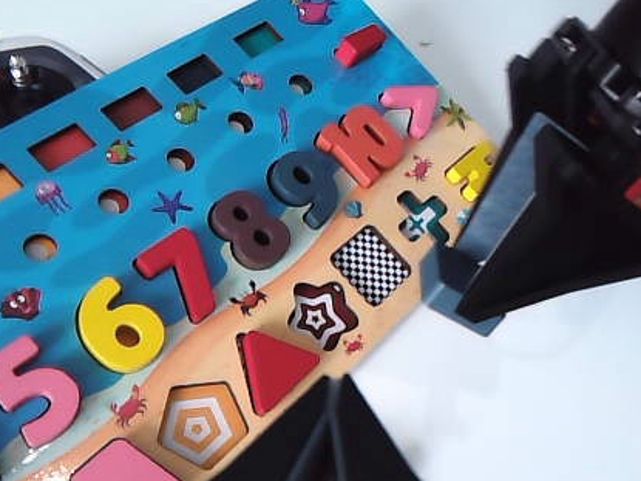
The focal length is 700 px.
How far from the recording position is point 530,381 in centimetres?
34.7

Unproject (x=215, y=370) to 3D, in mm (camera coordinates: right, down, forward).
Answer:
(-47, 59, 317)

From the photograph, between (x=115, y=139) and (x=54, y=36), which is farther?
(x=54, y=36)

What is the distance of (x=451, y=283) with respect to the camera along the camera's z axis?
0.24 m

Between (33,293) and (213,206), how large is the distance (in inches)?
3.50

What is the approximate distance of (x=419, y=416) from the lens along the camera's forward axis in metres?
0.33

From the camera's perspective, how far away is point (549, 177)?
8.09 inches

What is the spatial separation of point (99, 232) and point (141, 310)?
0.04 meters

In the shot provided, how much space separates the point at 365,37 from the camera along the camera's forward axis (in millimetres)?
414

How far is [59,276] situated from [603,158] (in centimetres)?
22.8

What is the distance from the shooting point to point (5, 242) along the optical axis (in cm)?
31.5

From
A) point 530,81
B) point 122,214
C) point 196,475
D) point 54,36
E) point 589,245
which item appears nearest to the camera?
point 589,245

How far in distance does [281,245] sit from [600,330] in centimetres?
17.9

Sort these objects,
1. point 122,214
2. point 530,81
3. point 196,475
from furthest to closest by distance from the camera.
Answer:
point 122,214 > point 196,475 > point 530,81

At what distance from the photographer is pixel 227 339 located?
1.064 feet

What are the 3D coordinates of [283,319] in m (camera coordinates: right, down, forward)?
(-0.018, 0.038, 0.337)

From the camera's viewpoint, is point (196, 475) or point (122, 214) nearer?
point (196, 475)

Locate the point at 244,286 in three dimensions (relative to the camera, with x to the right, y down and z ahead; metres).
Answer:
(-0.036, 0.022, 0.337)

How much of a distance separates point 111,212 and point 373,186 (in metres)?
0.14

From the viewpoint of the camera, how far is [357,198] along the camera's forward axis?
377mm

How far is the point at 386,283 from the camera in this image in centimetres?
36.3

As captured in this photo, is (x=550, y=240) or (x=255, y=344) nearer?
(x=550, y=240)

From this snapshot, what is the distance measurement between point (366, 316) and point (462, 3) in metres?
0.32
